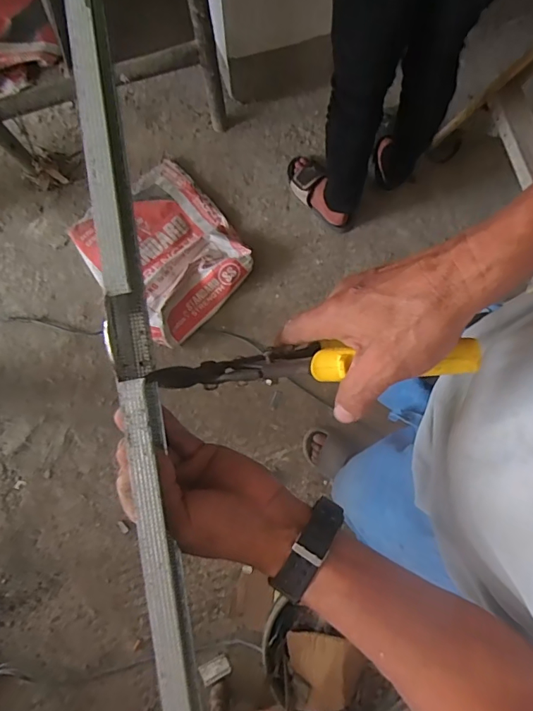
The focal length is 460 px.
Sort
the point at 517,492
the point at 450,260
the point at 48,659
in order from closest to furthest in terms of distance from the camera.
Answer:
the point at 450,260
the point at 517,492
the point at 48,659

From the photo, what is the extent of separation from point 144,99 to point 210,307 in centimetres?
77.6

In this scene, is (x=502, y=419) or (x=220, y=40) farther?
(x=220, y=40)

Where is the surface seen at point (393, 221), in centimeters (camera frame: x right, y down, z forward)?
(40.4, -42.9, 146.1)

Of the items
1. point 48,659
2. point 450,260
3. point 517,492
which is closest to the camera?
point 450,260

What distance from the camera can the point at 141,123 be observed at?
1.606 m

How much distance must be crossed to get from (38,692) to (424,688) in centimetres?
141.5

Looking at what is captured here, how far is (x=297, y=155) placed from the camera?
4.959ft

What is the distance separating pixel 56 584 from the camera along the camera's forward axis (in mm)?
1307

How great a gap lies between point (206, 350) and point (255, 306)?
7.97 inches

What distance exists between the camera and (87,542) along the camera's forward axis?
52.09 inches

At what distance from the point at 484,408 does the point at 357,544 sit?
14.4 centimetres

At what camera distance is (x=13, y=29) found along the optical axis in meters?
1.476

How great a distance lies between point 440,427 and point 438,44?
3.030 ft

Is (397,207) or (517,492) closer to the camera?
(517,492)

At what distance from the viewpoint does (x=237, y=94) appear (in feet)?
4.859

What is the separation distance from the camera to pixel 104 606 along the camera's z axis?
1.298 meters

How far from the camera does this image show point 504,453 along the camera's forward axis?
31.6 centimetres

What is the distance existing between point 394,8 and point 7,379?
4.482 feet

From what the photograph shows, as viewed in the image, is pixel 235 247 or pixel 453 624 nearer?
pixel 453 624

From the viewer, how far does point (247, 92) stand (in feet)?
4.830

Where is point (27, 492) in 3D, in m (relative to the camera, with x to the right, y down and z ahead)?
(-0.703, 0.403, 1.345)

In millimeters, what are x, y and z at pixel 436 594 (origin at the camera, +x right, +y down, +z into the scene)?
(120, 169, 325)
